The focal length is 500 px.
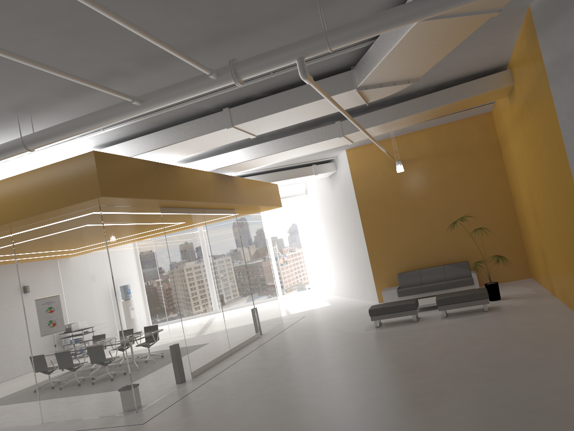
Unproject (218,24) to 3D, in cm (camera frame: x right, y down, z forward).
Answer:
(-74, -206, 536)

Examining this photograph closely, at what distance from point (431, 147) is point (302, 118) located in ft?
21.2

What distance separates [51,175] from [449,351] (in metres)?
6.57

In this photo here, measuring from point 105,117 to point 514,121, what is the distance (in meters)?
7.78

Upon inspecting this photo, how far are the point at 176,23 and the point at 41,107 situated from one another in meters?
2.64

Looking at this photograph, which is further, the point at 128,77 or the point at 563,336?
the point at 563,336

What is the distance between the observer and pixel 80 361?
8.00 meters

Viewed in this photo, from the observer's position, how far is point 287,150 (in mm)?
10435

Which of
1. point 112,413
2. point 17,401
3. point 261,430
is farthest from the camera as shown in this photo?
point 17,401

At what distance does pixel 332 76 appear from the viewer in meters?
7.49

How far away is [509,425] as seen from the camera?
4.55 m

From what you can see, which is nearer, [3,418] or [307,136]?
[3,418]

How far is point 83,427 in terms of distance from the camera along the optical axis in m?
7.46

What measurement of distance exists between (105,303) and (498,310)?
7.26m

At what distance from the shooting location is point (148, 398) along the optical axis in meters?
7.99

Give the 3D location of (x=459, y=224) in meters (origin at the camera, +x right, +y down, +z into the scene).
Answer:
(4.68, 0.25, 13.46)

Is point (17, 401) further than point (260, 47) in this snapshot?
Yes

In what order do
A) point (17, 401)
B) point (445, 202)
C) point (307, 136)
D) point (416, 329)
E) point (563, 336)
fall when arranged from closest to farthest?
point (563, 336) → point (17, 401) → point (416, 329) → point (307, 136) → point (445, 202)

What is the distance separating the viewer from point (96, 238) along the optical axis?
7907 millimetres

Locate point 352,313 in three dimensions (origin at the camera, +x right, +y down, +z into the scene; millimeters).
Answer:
(1742, 2609, 13259)

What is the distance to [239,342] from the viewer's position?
1143cm

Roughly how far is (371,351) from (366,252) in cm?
598

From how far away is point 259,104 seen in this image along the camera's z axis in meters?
7.85
